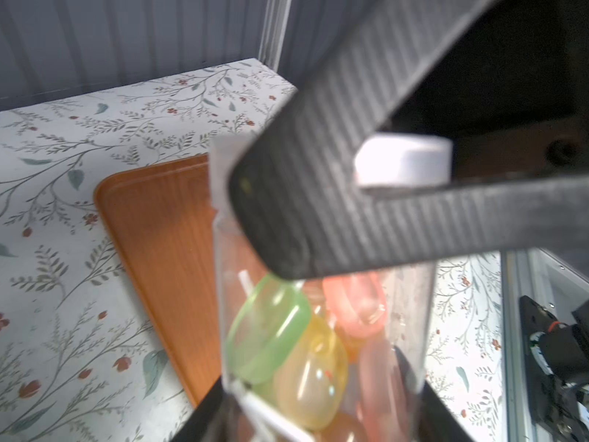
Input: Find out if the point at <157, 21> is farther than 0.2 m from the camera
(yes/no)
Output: Yes
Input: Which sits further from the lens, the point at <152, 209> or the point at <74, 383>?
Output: point at <152, 209>
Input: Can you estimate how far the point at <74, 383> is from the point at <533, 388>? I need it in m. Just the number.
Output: 0.520
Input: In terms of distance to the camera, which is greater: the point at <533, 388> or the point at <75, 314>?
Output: point at <533, 388>
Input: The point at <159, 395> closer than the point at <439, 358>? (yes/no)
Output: Yes
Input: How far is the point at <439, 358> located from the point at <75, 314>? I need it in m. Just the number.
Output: 0.397
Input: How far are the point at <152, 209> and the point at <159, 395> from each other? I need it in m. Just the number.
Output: 0.187
